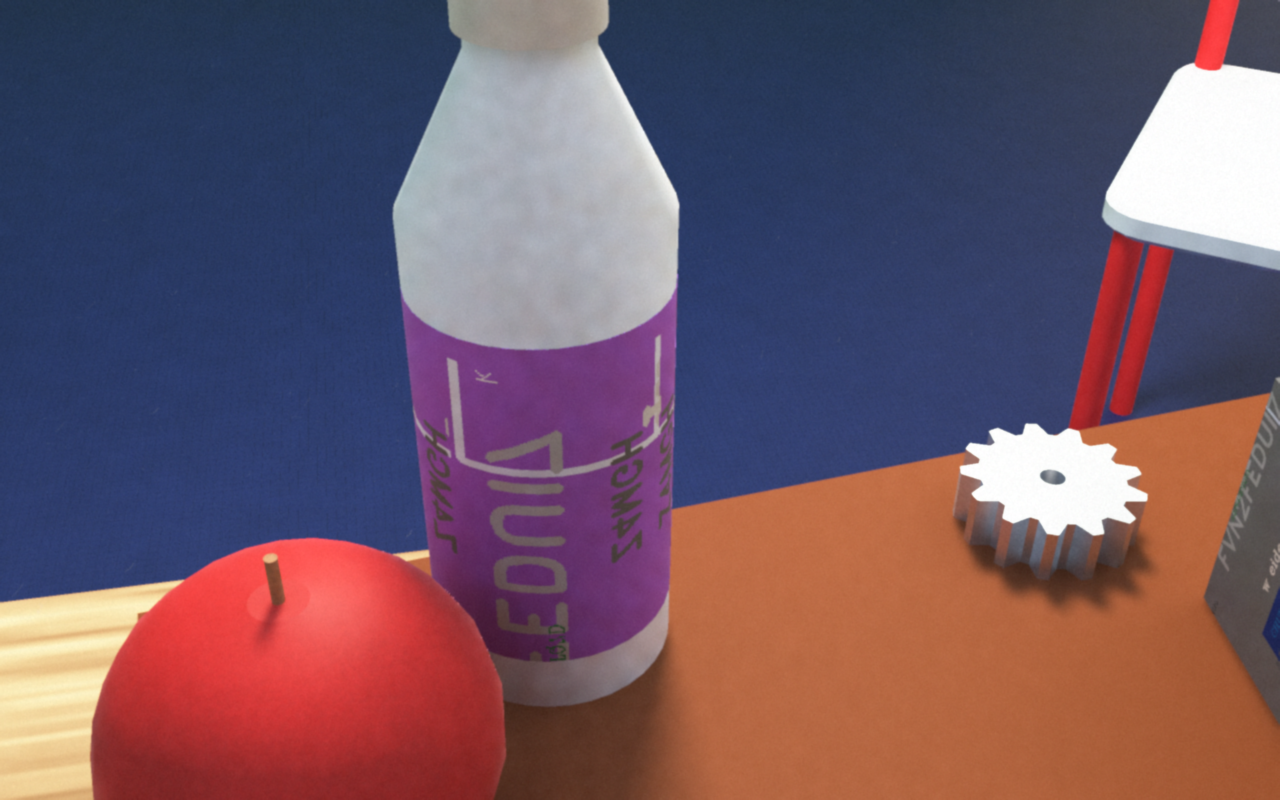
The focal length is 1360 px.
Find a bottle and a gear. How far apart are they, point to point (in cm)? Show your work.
Bottle: pixel (543, 350), depth ≈ 26.5 cm
Gear: pixel (1049, 502), depth ≈ 36.1 cm
Gap across the image ≈ 13.3 cm
Depth gap = 36.1 - 26.5 = 9.6 cm
Total distance = √(gap across the image² + depth gap²) = √(13.3² + 9.6²) = 16.4 cm
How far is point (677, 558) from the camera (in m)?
0.365
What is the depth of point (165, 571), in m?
1.486
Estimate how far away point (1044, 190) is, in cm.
227.5
